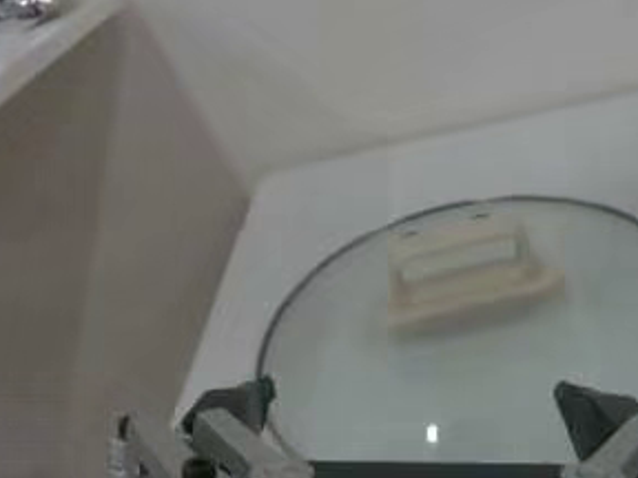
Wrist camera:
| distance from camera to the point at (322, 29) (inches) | 26.4 |
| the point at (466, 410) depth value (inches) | 15.8 |
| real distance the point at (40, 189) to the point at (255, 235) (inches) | 11.5 |
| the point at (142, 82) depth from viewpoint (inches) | 28.4 |
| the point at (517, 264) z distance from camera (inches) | 16.7 |
